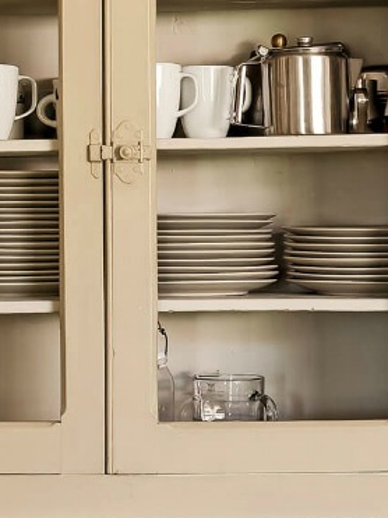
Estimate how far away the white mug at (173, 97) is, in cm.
179.8
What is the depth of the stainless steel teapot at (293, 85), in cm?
183.5
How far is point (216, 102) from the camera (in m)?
1.837
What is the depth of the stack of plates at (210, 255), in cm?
180.9
